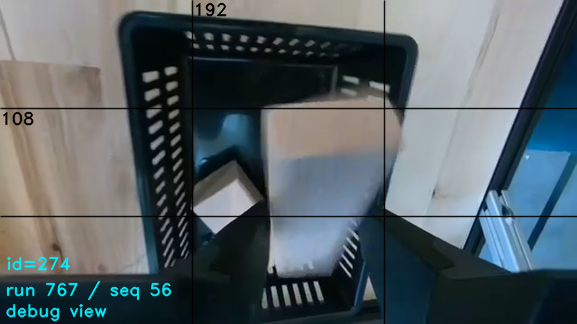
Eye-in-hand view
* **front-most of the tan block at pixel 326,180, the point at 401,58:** tan block at pixel 326,180
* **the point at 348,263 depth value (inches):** 6.9
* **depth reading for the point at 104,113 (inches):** 6.0
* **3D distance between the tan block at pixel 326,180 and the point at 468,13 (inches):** 6.7
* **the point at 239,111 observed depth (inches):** 6.5
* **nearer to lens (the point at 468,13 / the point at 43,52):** point at 43,52
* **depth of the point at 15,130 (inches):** 5.8
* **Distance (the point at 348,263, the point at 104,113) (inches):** 6.3
